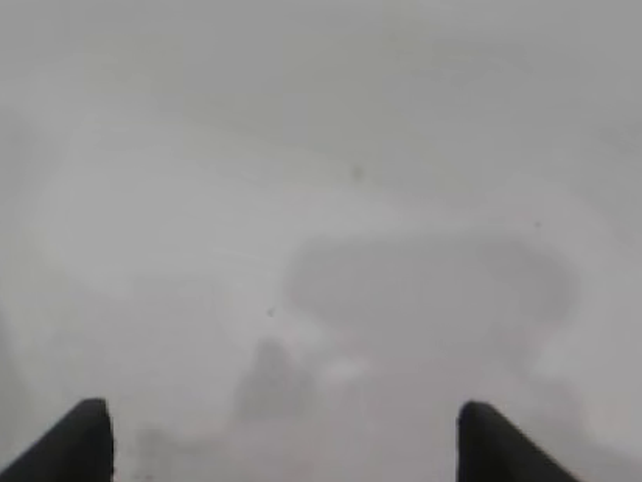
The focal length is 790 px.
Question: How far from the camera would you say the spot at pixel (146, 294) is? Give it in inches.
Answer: 9.9

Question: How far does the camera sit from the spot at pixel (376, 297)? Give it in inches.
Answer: 9.5

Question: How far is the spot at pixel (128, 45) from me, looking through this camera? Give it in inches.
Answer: 10.6

